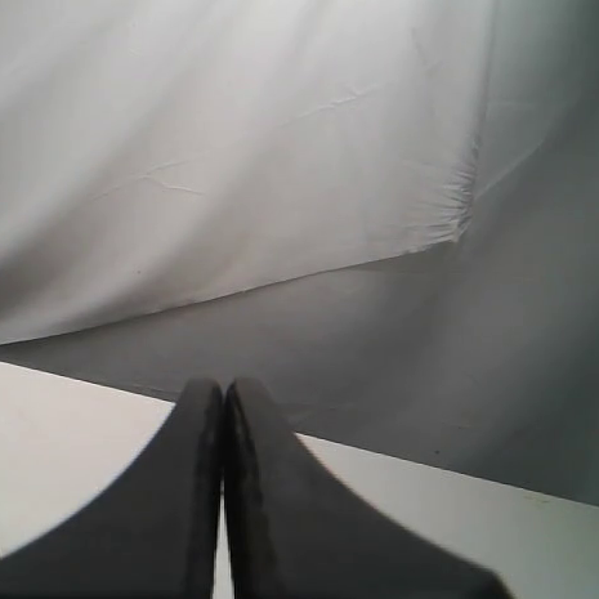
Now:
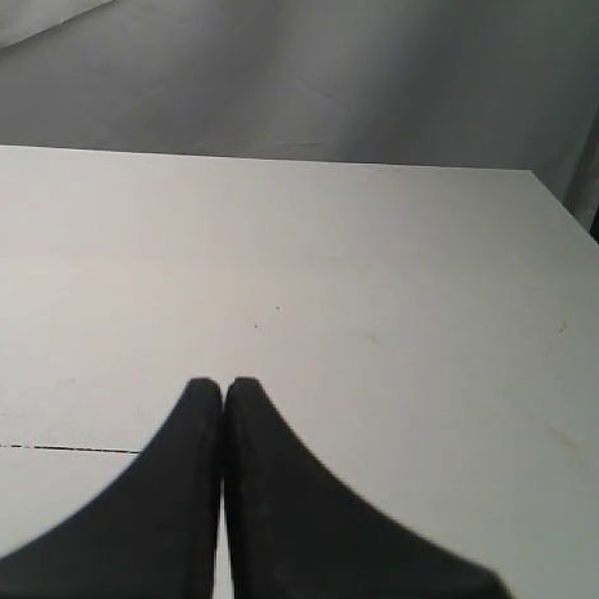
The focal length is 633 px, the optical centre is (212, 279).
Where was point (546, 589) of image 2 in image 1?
out of view
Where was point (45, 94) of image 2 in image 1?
[220, 343]
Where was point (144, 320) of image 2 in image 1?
out of view
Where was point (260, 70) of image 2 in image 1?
[417, 353]
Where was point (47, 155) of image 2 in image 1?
hidden
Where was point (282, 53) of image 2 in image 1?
[440, 342]
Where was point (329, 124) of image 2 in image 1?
[482, 411]
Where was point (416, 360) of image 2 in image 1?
out of view
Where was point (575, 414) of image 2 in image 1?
out of view
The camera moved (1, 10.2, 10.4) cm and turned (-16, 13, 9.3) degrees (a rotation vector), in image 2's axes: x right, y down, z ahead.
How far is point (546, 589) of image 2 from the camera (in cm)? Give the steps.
Same point in image 1: out of view, so can't triangulate
Depth ≈ 28.9 cm
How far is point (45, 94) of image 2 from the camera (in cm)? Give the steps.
Same point in image 1: (220, 343)
Lens distortion: small
Corrected for the turn = (220, 343) rotated by (16, -13, -9.3) degrees = (69, 174)
Parallax in y = 174 - 94 = 80 px
Pixels from centre = 174 - 279 = -105 px
Depth = (focal length · move down - pixels from centre · move ahead) / parallax = (633 · 10.2 - (-105) · 10.4) / 80 = (6456.6 - (-1092)) / 80 = 7548.6 / 80 = 94.4 cm
